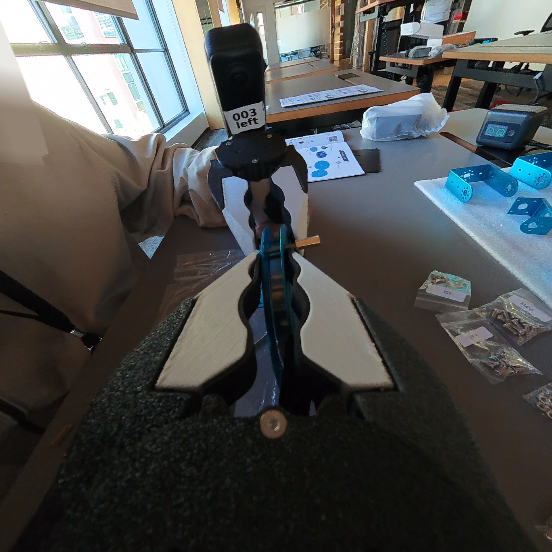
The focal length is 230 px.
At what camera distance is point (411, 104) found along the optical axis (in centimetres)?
53.0

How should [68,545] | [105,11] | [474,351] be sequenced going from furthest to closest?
[105,11] → [474,351] → [68,545]

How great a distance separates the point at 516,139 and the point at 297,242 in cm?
54.6

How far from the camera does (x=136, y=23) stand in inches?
115.84

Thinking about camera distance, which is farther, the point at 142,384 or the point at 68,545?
the point at 142,384

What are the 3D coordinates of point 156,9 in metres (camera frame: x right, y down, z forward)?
(-1.719, -3.819, 3.324)

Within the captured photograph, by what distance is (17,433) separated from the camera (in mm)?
232

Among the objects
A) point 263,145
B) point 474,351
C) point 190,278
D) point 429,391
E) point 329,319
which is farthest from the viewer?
point 190,278

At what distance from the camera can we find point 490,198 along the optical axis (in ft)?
1.08

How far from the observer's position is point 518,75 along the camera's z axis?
3.975 ft

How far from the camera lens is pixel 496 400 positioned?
0.537 feet

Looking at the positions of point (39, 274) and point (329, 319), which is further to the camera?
point (39, 274)

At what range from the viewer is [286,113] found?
0.98 m

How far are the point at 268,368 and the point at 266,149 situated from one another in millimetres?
213

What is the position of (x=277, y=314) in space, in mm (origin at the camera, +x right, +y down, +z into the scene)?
(1, 21, 122)

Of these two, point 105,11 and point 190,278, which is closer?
point 190,278

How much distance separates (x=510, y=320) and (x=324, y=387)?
232 millimetres

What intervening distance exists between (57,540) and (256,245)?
0.16m

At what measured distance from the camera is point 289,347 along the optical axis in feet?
0.42

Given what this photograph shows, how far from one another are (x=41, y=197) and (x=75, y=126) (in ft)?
0.40

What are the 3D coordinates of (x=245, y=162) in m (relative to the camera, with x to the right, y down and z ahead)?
(-0.029, -0.111, 0.226)

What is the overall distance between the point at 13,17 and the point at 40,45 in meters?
0.16

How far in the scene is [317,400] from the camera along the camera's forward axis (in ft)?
0.24
